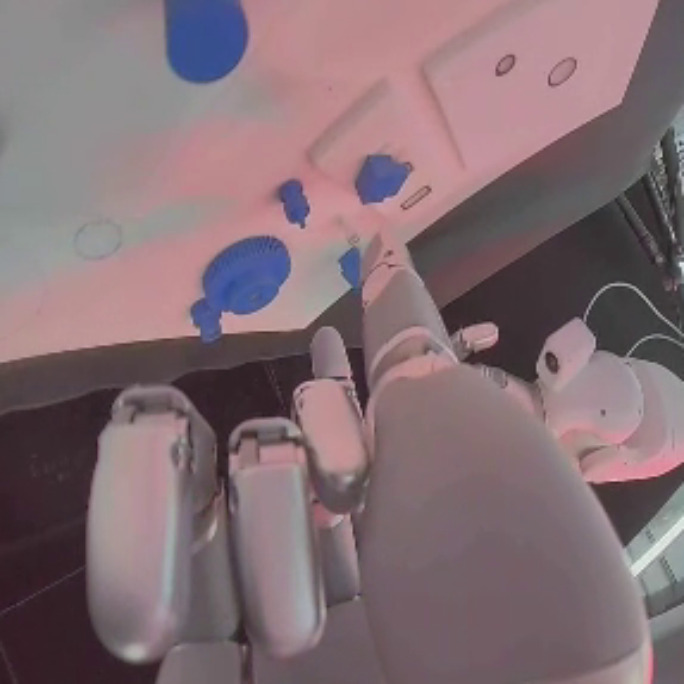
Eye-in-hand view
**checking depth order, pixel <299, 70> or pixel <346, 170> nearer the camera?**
Pixel <299, 70> is the nearer one.

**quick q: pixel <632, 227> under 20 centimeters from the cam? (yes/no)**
no

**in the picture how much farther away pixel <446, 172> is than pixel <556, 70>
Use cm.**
I'd say 7.9 centimeters.

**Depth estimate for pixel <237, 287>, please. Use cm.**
It's about 21.1 centimeters away.

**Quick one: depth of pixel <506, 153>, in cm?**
Roughly 22.4 centimeters.

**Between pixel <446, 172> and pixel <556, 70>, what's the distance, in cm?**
Estimated: 9.8 centimeters.

